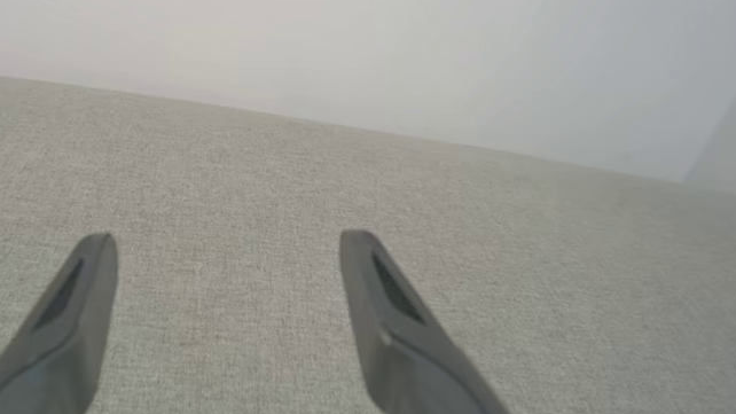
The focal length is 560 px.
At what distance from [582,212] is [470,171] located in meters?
0.087

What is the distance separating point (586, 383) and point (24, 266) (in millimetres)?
287

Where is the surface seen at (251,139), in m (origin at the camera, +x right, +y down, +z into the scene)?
(-0.092, -0.055, 0.443)

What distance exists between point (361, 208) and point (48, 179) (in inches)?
8.13

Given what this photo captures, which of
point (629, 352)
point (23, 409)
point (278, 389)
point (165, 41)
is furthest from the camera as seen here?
point (165, 41)

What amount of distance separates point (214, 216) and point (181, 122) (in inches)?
5.85

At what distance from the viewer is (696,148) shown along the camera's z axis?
0.885 metres

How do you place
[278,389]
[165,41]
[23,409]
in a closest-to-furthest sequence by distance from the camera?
[23,409]
[278,389]
[165,41]

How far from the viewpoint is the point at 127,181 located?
340 millimetres

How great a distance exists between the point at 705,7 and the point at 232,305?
2.455 feet

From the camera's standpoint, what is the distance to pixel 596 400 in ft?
0.983

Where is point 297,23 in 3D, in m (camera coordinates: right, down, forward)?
(-0.083, -0.221, 0.663)

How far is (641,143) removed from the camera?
0.858m

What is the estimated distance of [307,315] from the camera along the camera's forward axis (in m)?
0.281

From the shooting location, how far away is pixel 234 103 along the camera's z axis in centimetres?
69.6

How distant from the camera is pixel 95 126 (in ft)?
1.304

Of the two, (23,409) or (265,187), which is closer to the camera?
(23,409)

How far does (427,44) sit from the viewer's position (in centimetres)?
71.1

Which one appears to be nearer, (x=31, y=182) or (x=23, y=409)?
(x=23, y=409)

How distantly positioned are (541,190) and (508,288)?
158 millimetres

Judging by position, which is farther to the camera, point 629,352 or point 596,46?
point 596,46

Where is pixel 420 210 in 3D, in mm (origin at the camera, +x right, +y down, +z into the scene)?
(35, 2, 405)

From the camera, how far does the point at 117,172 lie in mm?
347
